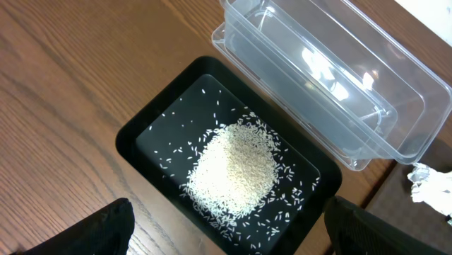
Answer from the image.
the black tray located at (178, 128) left-right offset relative to the gripper (centimeters)	7.3 to the left
lateral correction for the white tissue (centimeters)	31.0 to the right
end effector approach offset of the black tray (centimeters)	23.6
forward gap from the jaw tips along the approach axis to the white tissue (centimeters)	19.9
